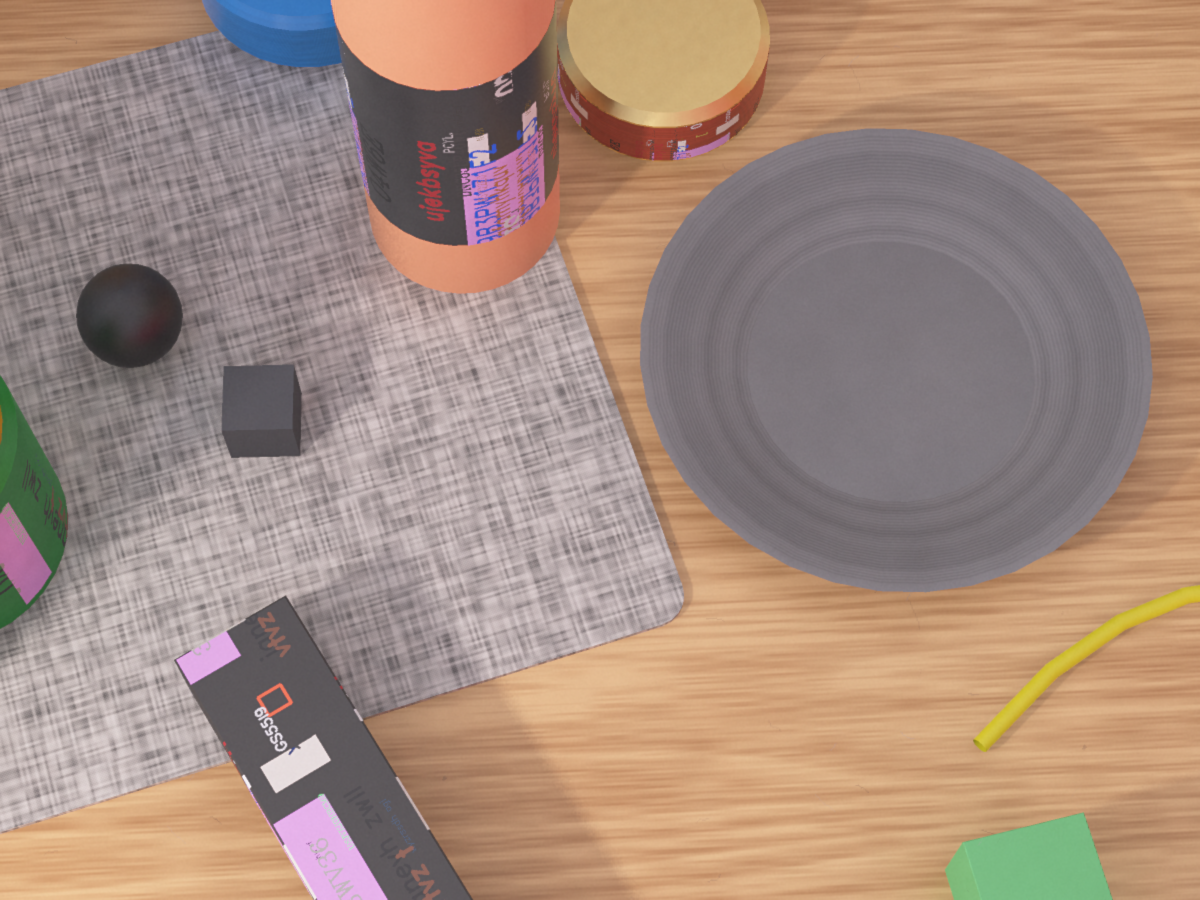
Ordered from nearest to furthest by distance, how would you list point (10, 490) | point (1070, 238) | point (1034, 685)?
point (10, 490) → point (1034, 685) → point (1070, 238)

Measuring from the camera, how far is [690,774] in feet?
2.749

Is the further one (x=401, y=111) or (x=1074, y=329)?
(x=1074, y=329)

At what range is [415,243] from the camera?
0.879m

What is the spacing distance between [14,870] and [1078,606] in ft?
1.308

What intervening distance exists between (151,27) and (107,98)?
0.127 feet

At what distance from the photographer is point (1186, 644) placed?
85.8 centimetres

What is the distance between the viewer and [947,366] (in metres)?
0.897

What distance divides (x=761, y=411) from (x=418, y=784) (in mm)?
193

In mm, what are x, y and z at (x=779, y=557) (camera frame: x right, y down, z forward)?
(66, 39, 849)

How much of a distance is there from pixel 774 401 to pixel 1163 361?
0.154 metres

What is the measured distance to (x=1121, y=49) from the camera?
0.958m

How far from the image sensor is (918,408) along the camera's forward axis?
0.890 meters

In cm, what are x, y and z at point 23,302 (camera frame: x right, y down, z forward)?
(-22.5, -5.8, 90.7)

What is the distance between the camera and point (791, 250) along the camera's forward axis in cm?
91.3

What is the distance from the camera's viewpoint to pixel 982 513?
0.867 metres

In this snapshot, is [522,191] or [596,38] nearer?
[522,191]
